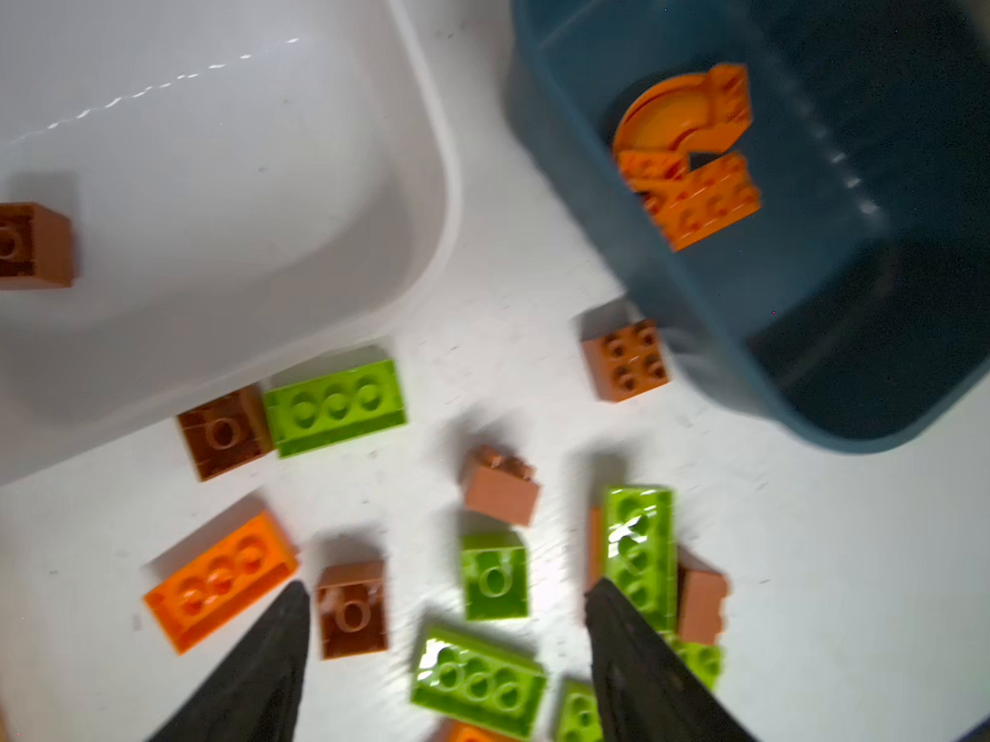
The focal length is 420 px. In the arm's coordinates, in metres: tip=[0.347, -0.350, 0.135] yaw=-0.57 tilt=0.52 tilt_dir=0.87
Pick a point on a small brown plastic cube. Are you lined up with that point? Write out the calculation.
Small brown plastic cube: at (17, 238)
Where the gripper would land: (424, 478)
Error right in the image: about -0.178 m
Error up in the image: about 0.106 m
Image right, in the arm's axes = (cos(yaw), sin(yaw)) = (cos(-0.57), sin(-0.57)) = (0.842, -0.540)
Image up, in the arm's axes = (-sin(yaw), cos(yaw)) = (0.540, 0.842)
Move = error right * image right + error up * image up = -0.178 * (0.842, -0.540) + 0.106 * (0.540, 0.842) = (-0.093, 0.185) m
New position = tip + move = (0.347, -0.350) + (-0.093, 0.185) = (0.254, -0.165) m
Length of the move = sqrt((-0.093)^2 + 0.185^2) = 0.207 m
Lined up (within 0.02 m)? 0.207 >= 0.02, so no
